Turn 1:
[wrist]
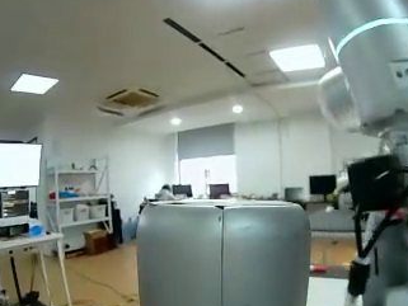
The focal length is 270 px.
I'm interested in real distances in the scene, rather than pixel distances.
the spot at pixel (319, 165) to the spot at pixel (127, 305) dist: 4.06 metres
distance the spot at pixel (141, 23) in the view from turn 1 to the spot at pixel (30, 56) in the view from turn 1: 1.38 metres
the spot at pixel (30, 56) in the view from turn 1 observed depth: 2.52 metres
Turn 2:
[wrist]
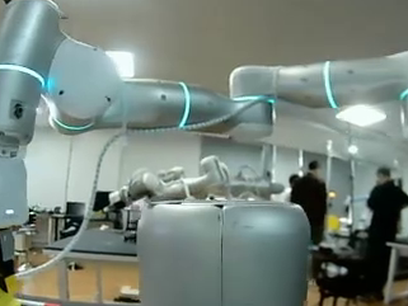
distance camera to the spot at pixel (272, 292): 0.06 metres
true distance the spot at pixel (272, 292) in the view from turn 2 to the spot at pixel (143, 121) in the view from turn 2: 0.43 metres
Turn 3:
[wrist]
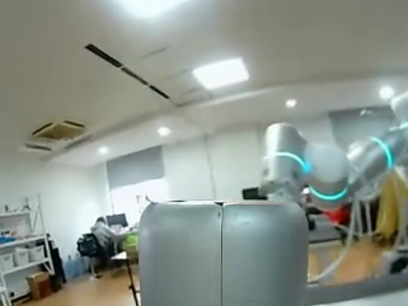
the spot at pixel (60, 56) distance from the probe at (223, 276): 2.74 metres
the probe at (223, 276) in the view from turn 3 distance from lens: 0.06 metres
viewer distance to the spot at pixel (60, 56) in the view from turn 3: 2.21 metres
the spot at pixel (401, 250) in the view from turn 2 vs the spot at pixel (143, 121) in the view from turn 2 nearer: the spot at pixel (143, 121) in the view from turn 2
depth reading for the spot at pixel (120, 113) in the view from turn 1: 5.07 metres
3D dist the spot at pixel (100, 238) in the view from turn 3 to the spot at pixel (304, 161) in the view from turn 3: 5.07 metres
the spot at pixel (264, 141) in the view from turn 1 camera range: 5.19 metres
